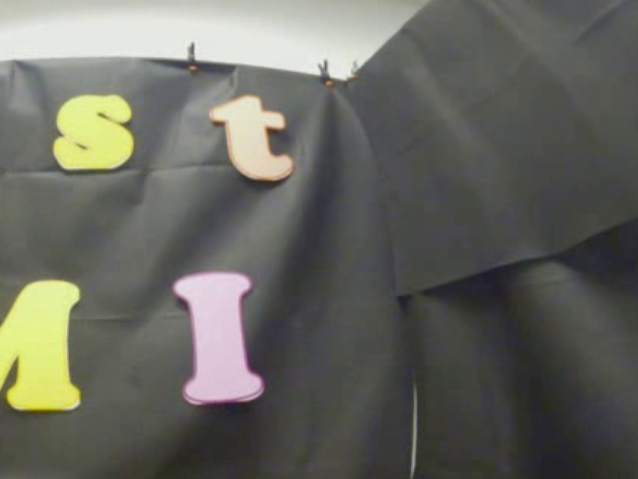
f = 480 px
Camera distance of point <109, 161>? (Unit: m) 1.023 m from the camera.
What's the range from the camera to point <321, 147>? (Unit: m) That's 1.252 m.
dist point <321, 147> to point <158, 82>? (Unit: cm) My estimate is 47.6 cm.
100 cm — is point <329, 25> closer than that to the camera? No.
